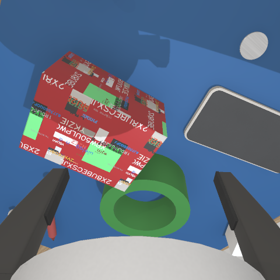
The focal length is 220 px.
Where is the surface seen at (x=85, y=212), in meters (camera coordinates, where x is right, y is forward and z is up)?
(-0.086, 0.354, -0.115)

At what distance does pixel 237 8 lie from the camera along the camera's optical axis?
189mm

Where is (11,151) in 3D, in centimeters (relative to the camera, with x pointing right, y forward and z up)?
(-16.7, 28.9, -1.6)

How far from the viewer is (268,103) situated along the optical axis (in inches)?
9.26

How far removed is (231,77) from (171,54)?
0.065m

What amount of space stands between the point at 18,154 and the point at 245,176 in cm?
29.9

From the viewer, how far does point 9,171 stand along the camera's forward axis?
309mm

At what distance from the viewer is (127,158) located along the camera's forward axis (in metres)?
0.200

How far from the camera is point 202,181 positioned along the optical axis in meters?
0.304

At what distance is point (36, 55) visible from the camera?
0.218m

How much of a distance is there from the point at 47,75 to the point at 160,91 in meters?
0.114

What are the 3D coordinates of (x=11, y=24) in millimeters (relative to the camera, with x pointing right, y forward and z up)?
(-117, 203, 105)

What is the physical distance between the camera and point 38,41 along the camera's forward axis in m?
0.210

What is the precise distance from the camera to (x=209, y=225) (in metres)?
0.357

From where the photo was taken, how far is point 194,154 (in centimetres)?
27.9
